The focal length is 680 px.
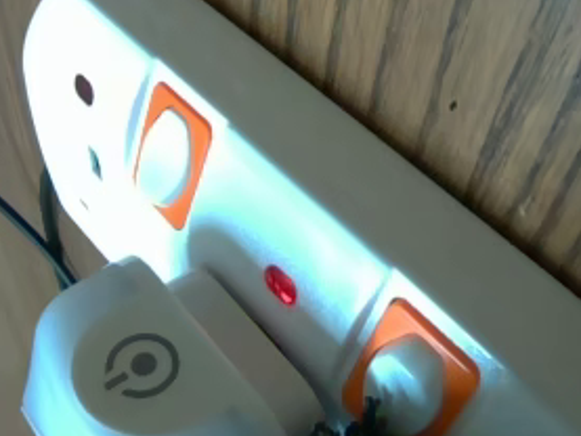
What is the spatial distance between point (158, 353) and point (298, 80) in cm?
4.8

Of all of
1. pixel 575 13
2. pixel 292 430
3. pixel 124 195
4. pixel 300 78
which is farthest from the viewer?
pixel 124 195

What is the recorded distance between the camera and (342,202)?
0.10 m

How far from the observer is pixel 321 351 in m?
0.10

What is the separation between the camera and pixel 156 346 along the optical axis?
0.309 feet

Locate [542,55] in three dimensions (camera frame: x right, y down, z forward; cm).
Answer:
(3.0, -1.9, 7.7)

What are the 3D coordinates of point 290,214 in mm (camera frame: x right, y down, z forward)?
(0, 0, 98)

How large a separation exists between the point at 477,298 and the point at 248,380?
0.109ft

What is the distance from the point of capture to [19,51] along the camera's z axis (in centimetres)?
23.1

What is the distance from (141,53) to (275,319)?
0.05 metres

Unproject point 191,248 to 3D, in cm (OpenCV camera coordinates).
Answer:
(-1.6, 0.5, 11.7)

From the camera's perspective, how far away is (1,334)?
24.73 inches

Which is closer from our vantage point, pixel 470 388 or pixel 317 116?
pixel 470 388

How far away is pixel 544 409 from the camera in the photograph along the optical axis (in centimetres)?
7.6

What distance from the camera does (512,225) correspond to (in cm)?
9.2

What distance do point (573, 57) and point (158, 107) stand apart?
0.07 meters

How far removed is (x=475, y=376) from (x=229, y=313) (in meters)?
0.04

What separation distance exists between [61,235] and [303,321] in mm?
222

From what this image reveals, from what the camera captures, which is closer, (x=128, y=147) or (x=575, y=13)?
(x=575, y=13)

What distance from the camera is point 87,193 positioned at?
6.03 inches

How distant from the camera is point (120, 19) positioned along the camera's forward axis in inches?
4.74

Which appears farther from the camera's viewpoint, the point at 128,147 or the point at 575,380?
the point at 128,147

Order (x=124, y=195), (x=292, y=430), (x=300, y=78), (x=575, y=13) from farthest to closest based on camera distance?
(x=124, y=195) → (x=300, y=78) → (x=292, y=430) → (x=575, y=13)
